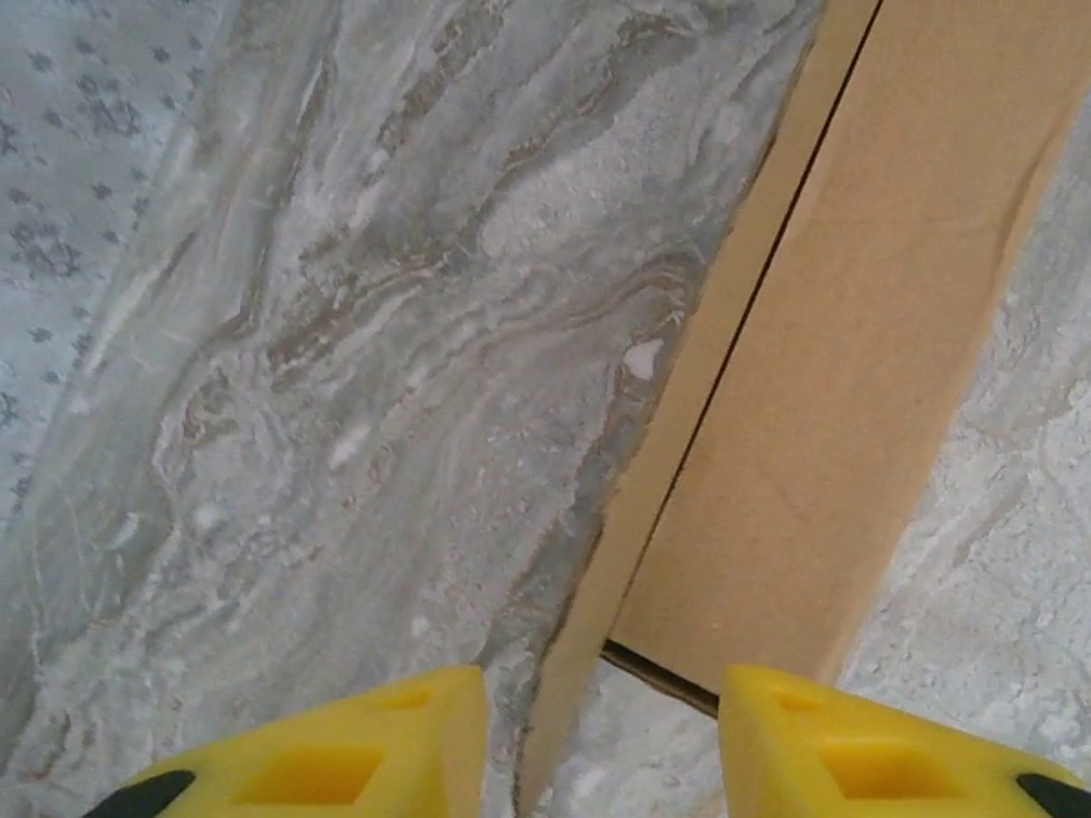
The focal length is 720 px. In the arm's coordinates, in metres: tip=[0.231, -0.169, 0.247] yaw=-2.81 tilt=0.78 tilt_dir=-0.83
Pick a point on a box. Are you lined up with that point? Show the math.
Box: pixel (770, 489)
Spot straight below the gripper: (806, 648)
Gap right in the image ≈ 0.013 m, after correcting for the viewing angle (in raw pixels, the point is left of the landing spot)
Gap up in the image ≈ 0.040 m
Image right, in the arm's axes = (cos(yaw), sin(yaw)) = (cos(-2.81), sin(-2.81)) = (-0.946, -0.326)
Image up, in the arm's axes = (-sin(yaw), cos(yaw)) = (0.326, -0.946)
Move = gap right × image right + gap up × image up = 0.013 × (-0.946, -0.326) + 0.040 × (0.326, -0.946) = (0.001, -0.042) m
Goal = tip + move = (0.231, -0.169) + (0.001, -0.042) = (0.232, -0.211) m
Distance to move = √(0.001² + (-0.042)²) = 0.042 m
Lined up (within 0.02 m)? 0.042 ≥ 0.02, so no
